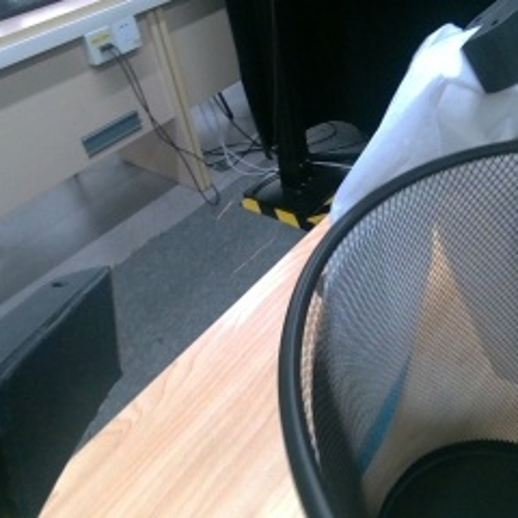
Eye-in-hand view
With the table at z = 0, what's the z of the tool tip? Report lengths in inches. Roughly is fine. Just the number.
12
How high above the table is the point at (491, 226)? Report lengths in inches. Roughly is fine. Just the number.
10
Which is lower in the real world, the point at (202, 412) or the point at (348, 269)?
point at (202, 412)
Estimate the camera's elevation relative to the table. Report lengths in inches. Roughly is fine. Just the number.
15
